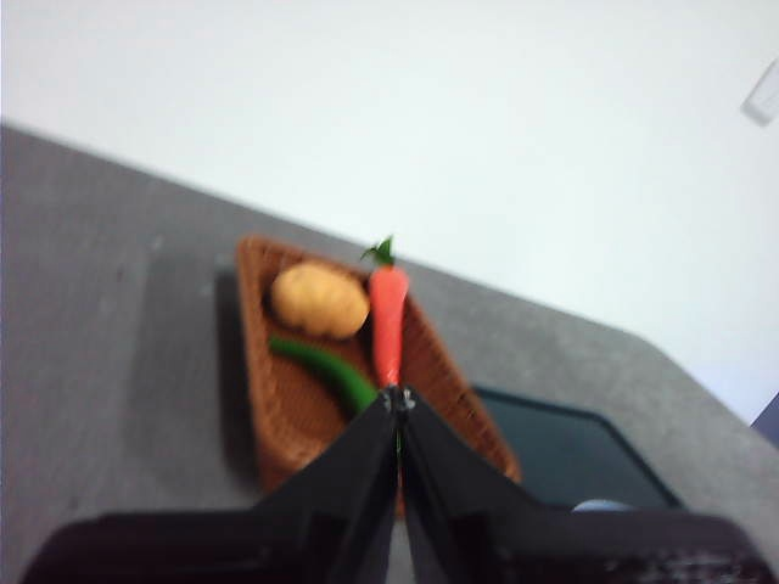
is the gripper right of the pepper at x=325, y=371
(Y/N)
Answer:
Y
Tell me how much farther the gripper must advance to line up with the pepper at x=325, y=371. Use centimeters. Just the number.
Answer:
28.5
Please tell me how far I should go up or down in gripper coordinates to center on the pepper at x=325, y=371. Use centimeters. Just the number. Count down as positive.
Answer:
14.6
